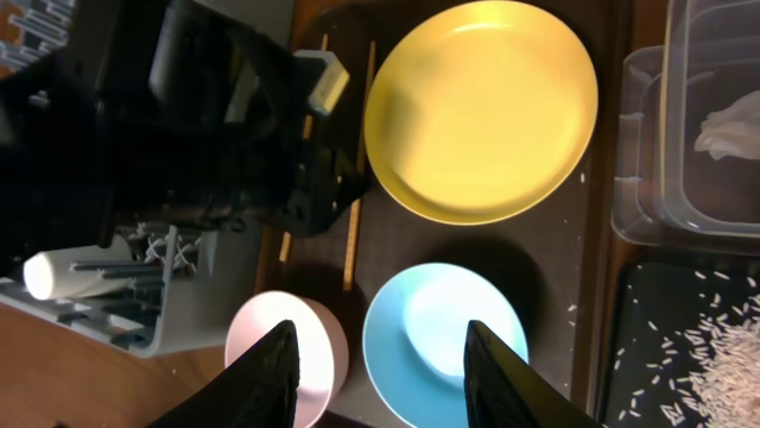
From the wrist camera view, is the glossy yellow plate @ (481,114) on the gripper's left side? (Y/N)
N

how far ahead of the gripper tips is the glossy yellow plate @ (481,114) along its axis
25.5 cm

